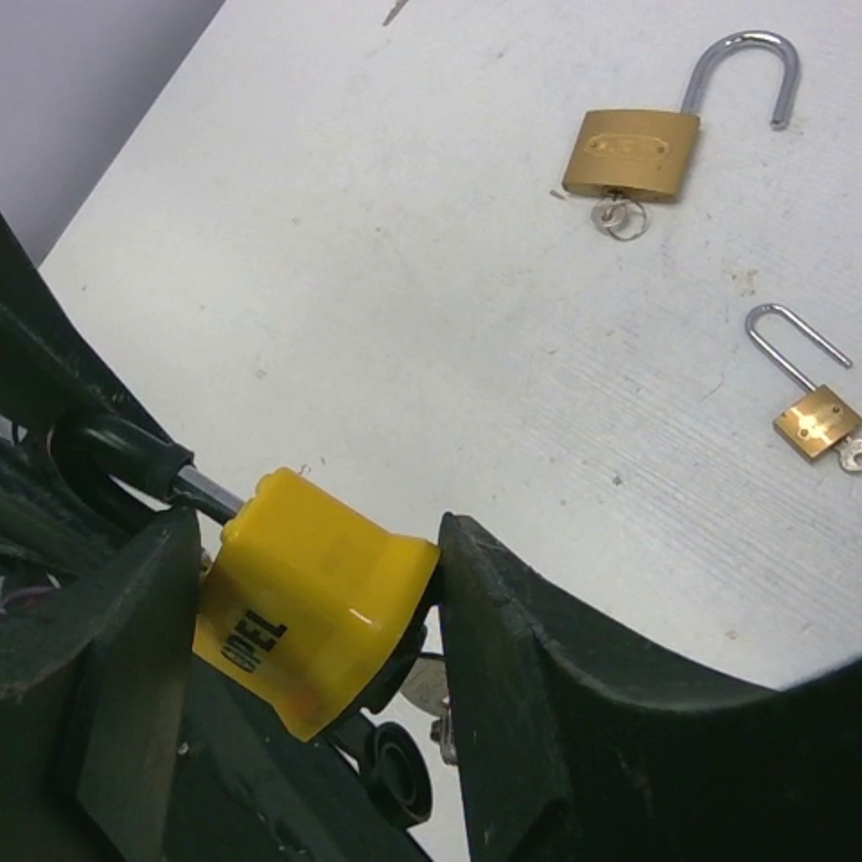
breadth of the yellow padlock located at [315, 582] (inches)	1.3
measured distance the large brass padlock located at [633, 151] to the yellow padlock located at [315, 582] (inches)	16.2
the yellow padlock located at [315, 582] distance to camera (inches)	5.1
